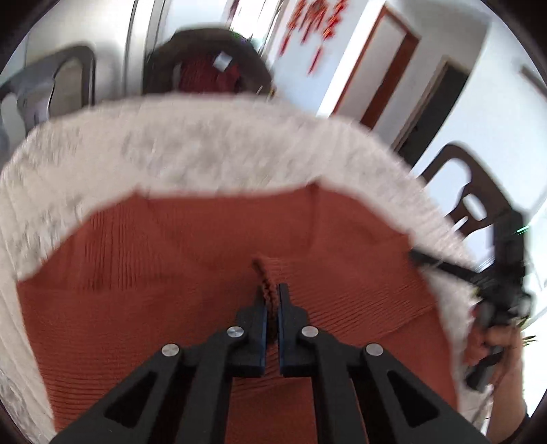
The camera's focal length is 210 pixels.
**Question:** Need the farther of point [433, 252] and point [288, 254] from the camera. Use a full sentence.
**Answer:** Of point [433, 252] and point [288, 254], the more distant from the viewpoint is point [433, 252].

**Question:** Guess how far point [270, 177] is from the lens. Use a full sentence.
**Answer:** From where the picture was taken, point [270, 177] is about 25.3 centimeters away.

**Question:** Which is closer to the camera if you compare point [410, 194] and point [384, 85]? Use a full sentence.
**Answer:** Comparing point [410, 194] and point [384, 85], the smaller distance from the camera belongs to point [410, 194].

**Question:** Under 400 centimeters from the camera, point [318, 103]?
**Answer:** Yes.

**Question:** Say the depth of point [389, 191]. Use a full sentence.
**Answer:** The distance between the lens and point [389, 191] is 33.9 centimeters.

**Question:** Roughly how far is point [318, 103] from point [433, 252] in the actual scene? Use a full sentence.
**Answer:** The direct distance between point [318, 103] and point [433, 252] works out to 236.6 centimeters.

**Question:** Distance, point [384, 85] to point [270, 177]? Use a full sentence.
**Answer:** The segment joining point [384, 85] and point [270, 177] has a length of 314.9 centimeters.

